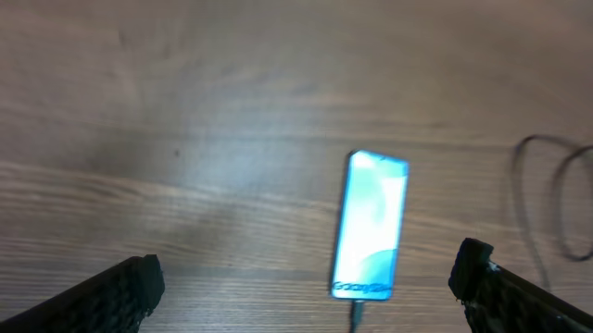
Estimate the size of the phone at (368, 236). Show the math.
Actual size ≈ 15.8 cm
Edge pixels: (360, 299), (379, 154)
Size in the image = √((379 − 360)² + (299 − 154)²) = 146 px
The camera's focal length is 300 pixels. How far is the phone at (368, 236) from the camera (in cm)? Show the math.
Distance = focal length × actual size / size in the image = 300 × 15.8 / 146 = 32.5 cm
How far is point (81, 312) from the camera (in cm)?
6.6
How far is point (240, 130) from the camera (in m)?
0.288
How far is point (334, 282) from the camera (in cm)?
31.1
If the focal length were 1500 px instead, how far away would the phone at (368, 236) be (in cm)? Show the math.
Distance = focal length × actual size / size in the image = 1500 × 15.8 / 146 = 162.3 cm
